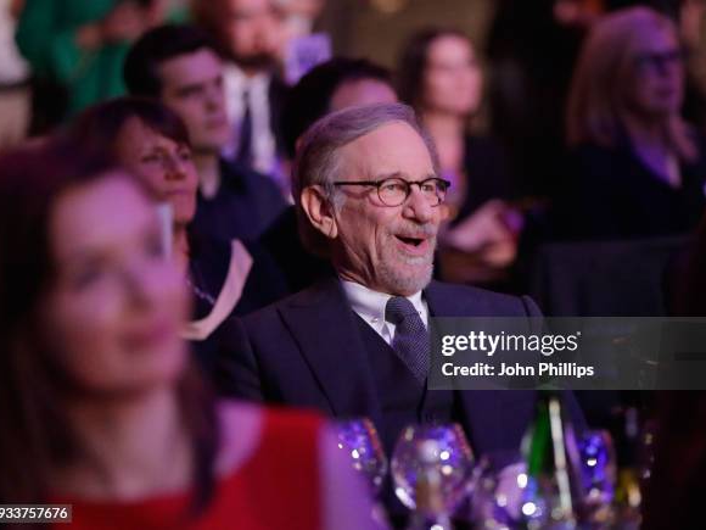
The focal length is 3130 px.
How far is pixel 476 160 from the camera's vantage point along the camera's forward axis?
13.3 m

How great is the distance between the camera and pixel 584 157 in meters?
11.6

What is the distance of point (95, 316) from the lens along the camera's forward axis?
3503 mm

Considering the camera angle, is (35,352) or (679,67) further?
(679,67)

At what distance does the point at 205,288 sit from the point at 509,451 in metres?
2.06

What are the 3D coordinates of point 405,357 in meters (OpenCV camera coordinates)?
(0.12, 0.21, 7.09)

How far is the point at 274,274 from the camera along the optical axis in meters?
8.48

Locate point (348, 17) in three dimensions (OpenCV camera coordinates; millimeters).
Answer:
(-25, -1453, 18422)

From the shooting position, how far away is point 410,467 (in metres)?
5.67

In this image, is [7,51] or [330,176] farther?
[7,51]

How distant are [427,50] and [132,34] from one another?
1.31 m

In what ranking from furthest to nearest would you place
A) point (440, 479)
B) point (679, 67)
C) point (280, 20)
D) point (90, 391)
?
point (280, 20) → point (679, 67) → point (440, 479) → point (90, 391)

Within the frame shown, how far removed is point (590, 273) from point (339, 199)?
9.41ft

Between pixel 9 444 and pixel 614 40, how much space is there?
8509 millimetres

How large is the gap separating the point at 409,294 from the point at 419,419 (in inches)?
12.9

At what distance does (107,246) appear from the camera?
140 inches

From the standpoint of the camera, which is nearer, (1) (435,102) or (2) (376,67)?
(2) (376,67)

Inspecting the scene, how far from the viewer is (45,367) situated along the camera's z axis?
361 cm

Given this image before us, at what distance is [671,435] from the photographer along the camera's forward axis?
192 inches

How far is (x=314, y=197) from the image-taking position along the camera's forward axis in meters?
7.42

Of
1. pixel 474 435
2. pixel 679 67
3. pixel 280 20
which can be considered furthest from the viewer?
pixel 280 20

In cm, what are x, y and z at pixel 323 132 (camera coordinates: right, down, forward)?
(-7, -31, 733)

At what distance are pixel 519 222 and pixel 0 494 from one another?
892 cm
